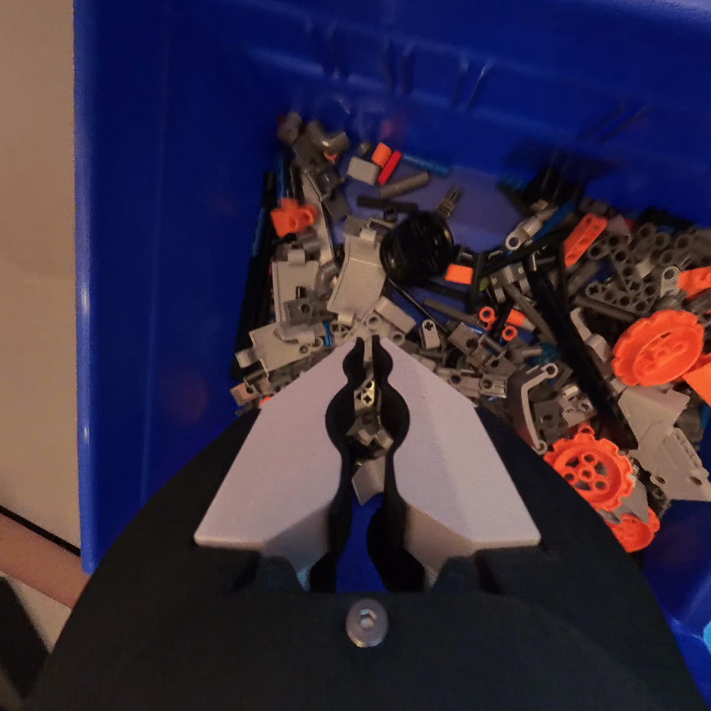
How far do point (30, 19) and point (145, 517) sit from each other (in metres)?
0.262

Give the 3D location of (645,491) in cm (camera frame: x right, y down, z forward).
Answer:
(16.6, 7.9, 19.0)

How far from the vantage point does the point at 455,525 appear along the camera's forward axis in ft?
0.206

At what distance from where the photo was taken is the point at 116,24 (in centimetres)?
10.0

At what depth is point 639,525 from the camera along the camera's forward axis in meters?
0.188

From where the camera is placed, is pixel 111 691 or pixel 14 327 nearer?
pixel 111 691

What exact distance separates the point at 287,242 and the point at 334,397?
121 mm

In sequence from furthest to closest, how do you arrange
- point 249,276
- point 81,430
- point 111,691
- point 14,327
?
point 14,327, point 249,276, point 81,430, point 111,691

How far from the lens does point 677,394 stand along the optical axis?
16.6cm

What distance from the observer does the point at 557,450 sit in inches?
7.16

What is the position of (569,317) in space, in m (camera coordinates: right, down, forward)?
(0.107, -0.018, 0.174)

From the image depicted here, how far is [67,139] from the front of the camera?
0.205 metres

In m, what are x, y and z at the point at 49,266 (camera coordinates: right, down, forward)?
(-0.183, -0.052, 0.225)

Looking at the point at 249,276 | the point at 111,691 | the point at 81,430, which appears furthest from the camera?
the point at 249,276

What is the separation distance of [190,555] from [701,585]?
0.787 ft

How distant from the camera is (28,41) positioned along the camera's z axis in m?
0.196

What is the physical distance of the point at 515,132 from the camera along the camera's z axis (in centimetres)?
13.5

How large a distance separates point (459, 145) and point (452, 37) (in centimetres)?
5.9

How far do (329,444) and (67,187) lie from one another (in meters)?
0.231

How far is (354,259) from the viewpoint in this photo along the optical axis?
0.185 metres

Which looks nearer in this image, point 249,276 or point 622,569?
point 622,569

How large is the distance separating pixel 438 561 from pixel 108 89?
143 millimetres
